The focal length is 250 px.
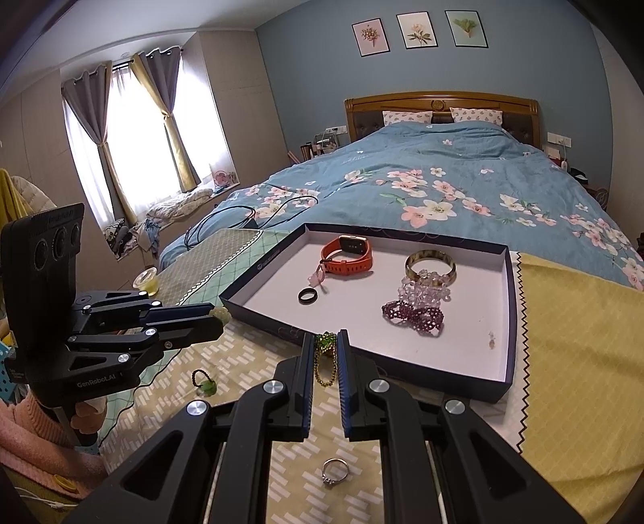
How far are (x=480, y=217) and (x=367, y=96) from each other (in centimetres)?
211.2

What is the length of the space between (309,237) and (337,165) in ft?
2.970

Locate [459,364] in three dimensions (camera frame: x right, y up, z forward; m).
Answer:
(0.114, -0.071, 0.175)

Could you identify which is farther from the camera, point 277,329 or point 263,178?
point 263,178

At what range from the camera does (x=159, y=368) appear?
9.22 inches

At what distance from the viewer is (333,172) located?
1071mm

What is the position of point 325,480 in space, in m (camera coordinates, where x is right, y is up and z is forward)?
(0.001, -0.134, 0.126)

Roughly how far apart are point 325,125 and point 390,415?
2.813 m

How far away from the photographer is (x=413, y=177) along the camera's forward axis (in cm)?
72.1

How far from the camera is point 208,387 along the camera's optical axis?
0.200 meters

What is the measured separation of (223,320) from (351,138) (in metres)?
2.481

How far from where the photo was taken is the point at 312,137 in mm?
2483

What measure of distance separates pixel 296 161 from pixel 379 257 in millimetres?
2834

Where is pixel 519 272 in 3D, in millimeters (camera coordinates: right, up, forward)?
(239, 8, 232)

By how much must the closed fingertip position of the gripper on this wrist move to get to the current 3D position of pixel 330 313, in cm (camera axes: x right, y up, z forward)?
(0.6, 0.1, 12.9)

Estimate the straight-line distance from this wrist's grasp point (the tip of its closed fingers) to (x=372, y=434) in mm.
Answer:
65

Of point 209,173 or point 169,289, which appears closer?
point 169,289

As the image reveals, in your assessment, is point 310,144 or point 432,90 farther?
point 310,144

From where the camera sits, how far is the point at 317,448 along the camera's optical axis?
5.85 inches

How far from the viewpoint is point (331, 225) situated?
0.364 metres

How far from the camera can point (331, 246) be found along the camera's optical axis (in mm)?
339

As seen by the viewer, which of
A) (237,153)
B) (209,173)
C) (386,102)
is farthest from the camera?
(209,173)

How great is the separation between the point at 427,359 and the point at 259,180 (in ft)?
9.079

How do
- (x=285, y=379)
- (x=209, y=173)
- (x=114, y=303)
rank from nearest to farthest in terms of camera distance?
(x=285, y=379)
(x=114, y=303)
(x=209, y=173)

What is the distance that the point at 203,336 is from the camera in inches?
5.80

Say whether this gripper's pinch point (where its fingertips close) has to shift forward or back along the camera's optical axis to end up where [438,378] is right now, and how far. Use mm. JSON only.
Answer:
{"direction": "forward", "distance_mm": 23}

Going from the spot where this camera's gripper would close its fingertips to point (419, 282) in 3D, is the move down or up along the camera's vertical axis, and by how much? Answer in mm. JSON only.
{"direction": "up", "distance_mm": 33}
